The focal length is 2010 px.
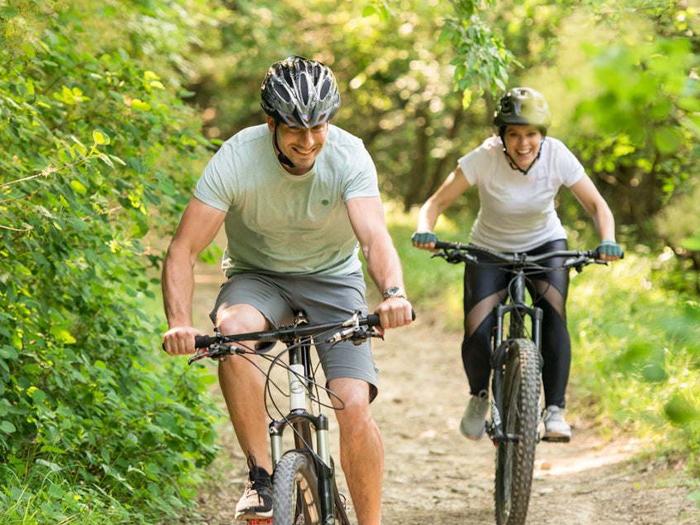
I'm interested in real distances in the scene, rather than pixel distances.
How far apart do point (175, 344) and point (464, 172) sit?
4.63 meters

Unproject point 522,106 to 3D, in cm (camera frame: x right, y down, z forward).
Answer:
(90, -81, 1039)

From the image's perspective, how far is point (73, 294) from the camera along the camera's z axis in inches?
404

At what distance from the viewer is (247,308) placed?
296 inches

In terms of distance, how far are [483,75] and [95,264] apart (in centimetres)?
242

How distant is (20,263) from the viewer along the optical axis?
9298mm

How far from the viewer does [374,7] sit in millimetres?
12497

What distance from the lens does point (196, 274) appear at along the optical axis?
33.2m

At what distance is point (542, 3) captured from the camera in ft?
62.9

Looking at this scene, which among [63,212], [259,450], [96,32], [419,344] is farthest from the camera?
[419,344]

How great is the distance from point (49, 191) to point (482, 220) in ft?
10.6

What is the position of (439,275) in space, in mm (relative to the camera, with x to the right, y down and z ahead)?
(1177, 173, 26292)

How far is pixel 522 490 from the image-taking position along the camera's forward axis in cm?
982

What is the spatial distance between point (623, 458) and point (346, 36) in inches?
1067

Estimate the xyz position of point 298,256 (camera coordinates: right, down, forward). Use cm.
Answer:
(-20, -2, 800)

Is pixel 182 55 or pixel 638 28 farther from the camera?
pixel 182 55

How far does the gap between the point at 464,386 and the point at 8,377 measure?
993cm

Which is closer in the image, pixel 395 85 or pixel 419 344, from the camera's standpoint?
pixel 419 344

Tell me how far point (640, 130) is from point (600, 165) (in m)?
12.8

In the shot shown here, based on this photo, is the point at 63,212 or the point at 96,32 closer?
the point at 63,212

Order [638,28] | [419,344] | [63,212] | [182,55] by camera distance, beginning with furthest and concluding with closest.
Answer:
[182,55] → [419,344] → [638,28] → [63,212]

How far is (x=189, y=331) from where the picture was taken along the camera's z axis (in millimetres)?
6591

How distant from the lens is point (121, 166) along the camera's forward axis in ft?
33.3
